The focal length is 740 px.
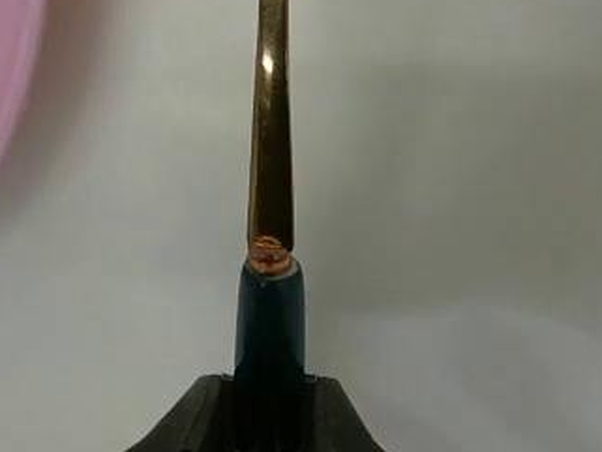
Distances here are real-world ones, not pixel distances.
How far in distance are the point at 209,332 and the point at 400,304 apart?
0.044m

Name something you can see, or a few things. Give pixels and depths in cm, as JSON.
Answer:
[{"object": "gold spoon", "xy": [269, 137], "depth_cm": 12.2}]

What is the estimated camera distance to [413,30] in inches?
5.73

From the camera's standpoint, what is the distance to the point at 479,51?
0.147m

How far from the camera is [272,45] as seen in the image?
0.393 ft

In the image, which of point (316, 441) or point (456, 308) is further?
point (456, 308)

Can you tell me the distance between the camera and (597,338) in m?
0.172

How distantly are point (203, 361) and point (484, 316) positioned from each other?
6.6 cm

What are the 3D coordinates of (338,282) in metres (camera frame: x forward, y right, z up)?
(0.163, 0.008, -0.013)

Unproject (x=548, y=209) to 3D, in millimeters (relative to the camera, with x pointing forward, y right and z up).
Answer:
(159, 53, 3)

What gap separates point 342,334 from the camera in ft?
0.552

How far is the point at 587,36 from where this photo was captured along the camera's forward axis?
147 mm

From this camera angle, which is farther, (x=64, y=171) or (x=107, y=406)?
(x=107, y=406)

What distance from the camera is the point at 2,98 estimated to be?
140 millimetres

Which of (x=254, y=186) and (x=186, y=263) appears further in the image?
(x=186, y=263)

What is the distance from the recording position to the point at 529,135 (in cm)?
15.4

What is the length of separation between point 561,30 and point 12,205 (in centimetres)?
11.6

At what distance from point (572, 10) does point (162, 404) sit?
0.123 m
